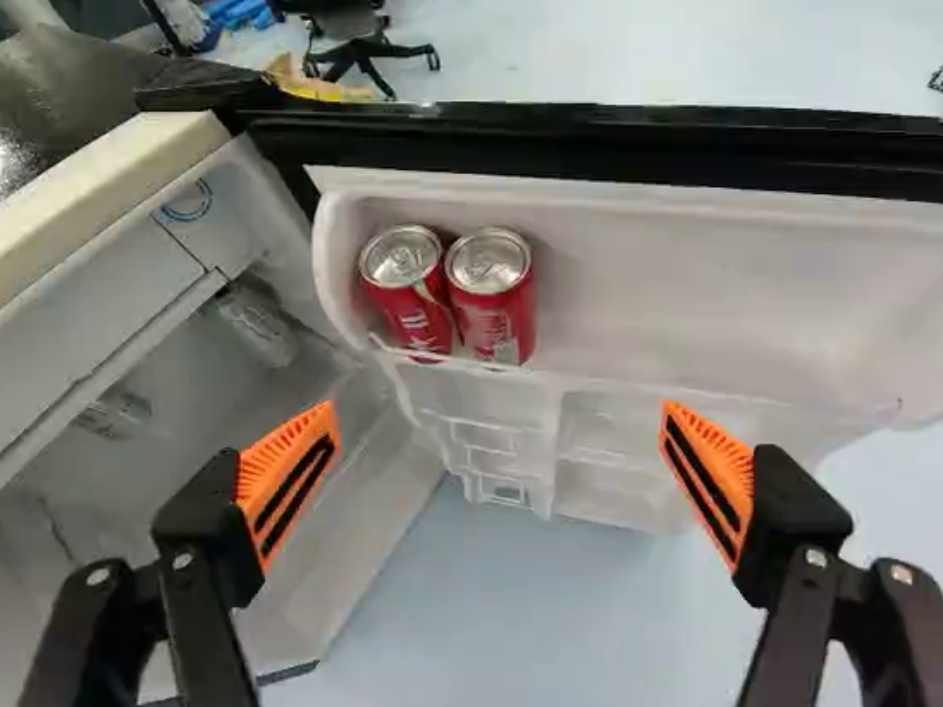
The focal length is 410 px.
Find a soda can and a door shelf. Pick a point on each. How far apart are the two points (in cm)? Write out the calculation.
Soda can: at (493, 301), depth ≈ 24.7 cm
Door shelf: at (720, 295), depth ≈ 27.1 cm
Gap in the image plane ≈ 15.0 cm
Depth gap = 27.1 − 24.7 = 2.4 cm
Distance = √(gap in the image plane² + depth gap²) = √(15.0² + 2.4²) = 15.2 cm
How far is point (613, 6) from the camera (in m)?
2.06
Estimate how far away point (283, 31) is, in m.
2.26
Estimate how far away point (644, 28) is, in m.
1.90
